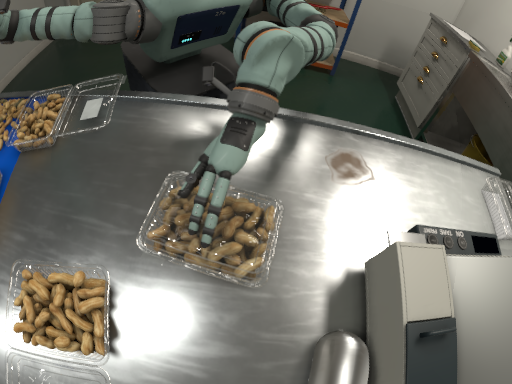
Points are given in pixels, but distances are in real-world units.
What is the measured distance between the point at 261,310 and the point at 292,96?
1776 mm

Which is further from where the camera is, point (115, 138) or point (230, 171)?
point (115, 138)

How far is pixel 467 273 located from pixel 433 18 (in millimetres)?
2053

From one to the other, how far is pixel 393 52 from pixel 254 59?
2.71 meters

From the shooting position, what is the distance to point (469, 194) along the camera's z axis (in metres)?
0.49

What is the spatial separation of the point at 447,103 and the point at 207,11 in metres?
1.59

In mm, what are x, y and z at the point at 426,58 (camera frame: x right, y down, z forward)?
(1303, -1020, 1525)

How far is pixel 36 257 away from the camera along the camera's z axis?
29.8 centimetres

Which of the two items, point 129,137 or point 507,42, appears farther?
point 507,42

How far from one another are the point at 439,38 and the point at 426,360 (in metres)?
2.08

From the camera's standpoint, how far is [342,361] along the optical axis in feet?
0.93

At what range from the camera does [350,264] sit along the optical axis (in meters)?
0.37

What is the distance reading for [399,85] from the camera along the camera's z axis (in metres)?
1.94

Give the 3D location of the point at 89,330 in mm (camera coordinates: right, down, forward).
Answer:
(-203, 169, 243)

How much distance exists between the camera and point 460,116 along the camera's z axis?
148.5 cm

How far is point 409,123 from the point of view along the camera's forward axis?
1.88 metres

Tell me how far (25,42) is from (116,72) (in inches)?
58.10

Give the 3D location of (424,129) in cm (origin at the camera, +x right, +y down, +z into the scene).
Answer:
(119.8, -44.4, 156.1)

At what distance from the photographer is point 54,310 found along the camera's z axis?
23.6cm

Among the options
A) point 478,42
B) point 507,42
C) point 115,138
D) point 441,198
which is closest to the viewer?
point 115,138

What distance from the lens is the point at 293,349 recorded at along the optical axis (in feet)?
0.96

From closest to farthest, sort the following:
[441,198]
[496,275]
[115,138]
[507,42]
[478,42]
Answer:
1. [496,275]
2. [115,138]
3. [441,198]
4. [507,42]
5. [478,42]

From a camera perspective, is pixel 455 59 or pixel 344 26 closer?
pixel 455 59
